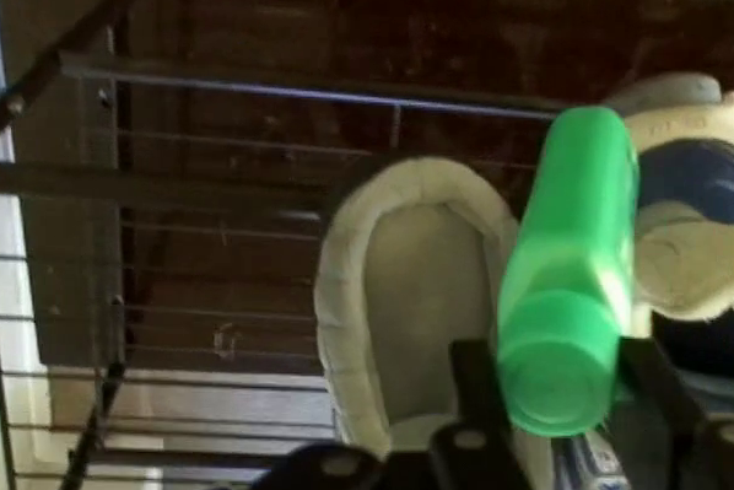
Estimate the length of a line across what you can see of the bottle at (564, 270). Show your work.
True size ≈ 2.4 cm
Endpoints: (506, 268), (631, 274)
Size in the image = √((631 - 506)² + (274 - 268)²) = 125 px
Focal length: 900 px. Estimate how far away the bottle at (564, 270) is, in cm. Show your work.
Distance from the camera = focal length · true size / size in the image = 900 · 2.4 / 125 = 17.3 cm
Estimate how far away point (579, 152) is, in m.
0.202
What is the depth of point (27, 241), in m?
0.715
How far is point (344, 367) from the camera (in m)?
0.359
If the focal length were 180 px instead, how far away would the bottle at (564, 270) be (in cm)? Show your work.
Distance from the camera = focal length · true size / size in the image = 180 · 2.4 / 125 = 3.5 cm
